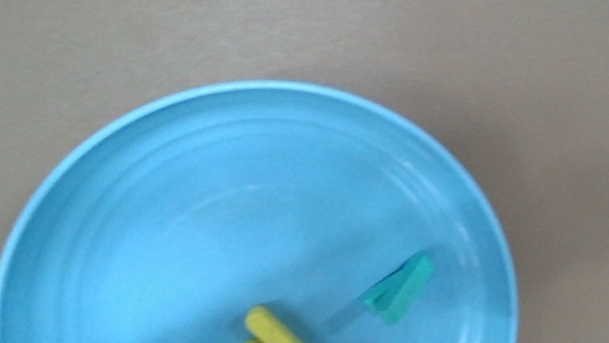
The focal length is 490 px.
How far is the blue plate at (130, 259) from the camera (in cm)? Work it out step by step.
Real size ≈ 19.3 cm
Opposite edges: (4, 250), (516, 328)
Apparent size = √((516 − 4)² + (328 − 250)²) = 518 px
Distance from the camera = focal length × real size ÷ apparent size = 490 × 19.3 ÷ 518 = 18.3 cm
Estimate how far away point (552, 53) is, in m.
0.208
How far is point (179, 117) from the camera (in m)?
0.176
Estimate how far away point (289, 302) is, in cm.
20.4
